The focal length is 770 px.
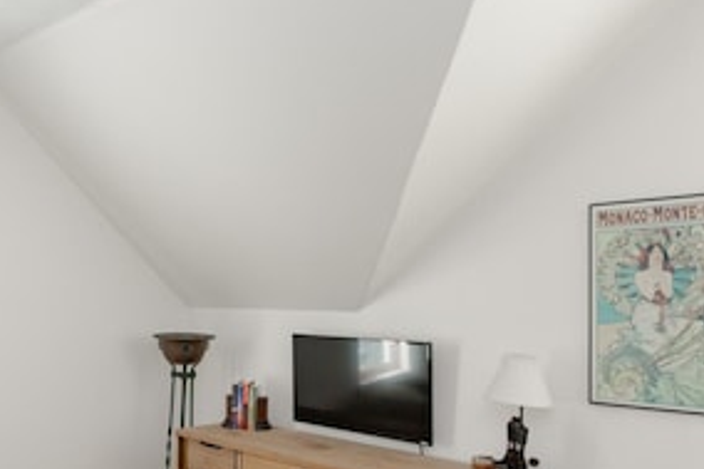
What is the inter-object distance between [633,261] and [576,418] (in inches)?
23.6

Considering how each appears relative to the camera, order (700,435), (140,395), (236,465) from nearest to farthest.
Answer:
(700,435), (236,465), (140,395)

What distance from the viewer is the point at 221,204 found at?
3.54m

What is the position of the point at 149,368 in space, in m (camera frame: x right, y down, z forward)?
(-1.15, 0.76, 4.20)

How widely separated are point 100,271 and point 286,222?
48.5 inches

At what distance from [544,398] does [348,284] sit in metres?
1.03

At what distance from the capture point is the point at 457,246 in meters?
3.32

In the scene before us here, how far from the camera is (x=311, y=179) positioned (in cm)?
318

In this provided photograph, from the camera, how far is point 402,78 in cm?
262

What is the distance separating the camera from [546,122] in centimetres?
313

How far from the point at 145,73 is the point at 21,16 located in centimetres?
55

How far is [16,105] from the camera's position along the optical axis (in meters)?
3.62

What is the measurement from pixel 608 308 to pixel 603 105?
2.39 ft

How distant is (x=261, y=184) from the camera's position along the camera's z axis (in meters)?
3.33

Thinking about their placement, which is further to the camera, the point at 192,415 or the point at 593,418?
the point at 192,415

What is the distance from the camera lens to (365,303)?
11.9ft

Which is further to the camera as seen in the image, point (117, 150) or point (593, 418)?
point (117, 150)

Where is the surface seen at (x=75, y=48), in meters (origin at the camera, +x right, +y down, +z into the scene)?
(-1.16, -0.78, 3.12)

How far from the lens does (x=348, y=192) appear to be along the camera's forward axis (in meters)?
3.13

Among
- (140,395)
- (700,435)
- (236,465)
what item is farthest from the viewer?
(140,395)

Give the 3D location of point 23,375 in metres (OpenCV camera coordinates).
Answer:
(-1.65, 0.71, 3.59)

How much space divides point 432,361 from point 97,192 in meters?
1.91
